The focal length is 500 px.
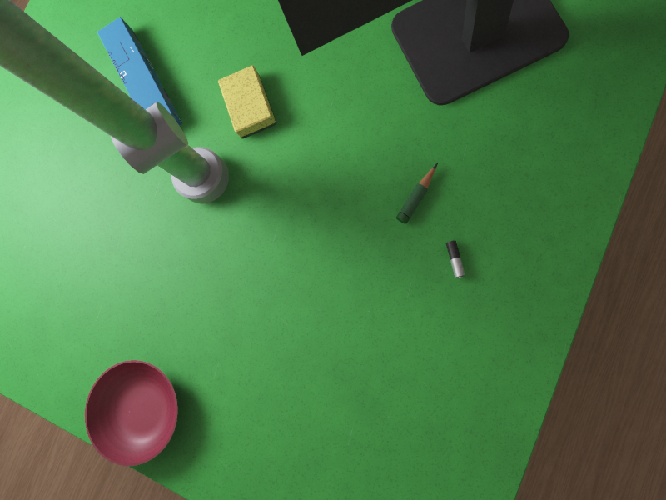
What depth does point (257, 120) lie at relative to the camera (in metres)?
0.752

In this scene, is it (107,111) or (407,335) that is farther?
(407,335)

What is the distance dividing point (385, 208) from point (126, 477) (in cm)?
115.8

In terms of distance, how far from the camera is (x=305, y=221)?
0.742 metres

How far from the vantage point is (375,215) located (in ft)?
2.377

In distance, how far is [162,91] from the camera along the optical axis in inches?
31.59

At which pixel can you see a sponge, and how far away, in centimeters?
(247,102), 76.0 centimeters

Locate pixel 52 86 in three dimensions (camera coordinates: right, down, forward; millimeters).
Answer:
(-251, -146, 444)

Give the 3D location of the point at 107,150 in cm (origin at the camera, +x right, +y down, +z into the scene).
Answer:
(-37.4, -16.5, 82.5)

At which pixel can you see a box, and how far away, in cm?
[135,67], 79.9 cm

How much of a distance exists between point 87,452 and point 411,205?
4.121ft

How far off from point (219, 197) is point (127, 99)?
0.831 feet

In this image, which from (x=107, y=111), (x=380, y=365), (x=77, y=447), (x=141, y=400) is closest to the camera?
(x=107, y=111)

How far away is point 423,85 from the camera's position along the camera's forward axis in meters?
0.737

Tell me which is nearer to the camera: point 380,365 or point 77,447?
point 380,365

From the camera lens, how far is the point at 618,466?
3.869 ft

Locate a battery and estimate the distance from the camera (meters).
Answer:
(455, 258), 0.679 meters

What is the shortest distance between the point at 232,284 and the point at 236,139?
0.230 metres

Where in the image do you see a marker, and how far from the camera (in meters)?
(415,197), 0.701 meters

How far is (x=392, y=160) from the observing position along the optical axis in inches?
28.93

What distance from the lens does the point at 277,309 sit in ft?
2.380
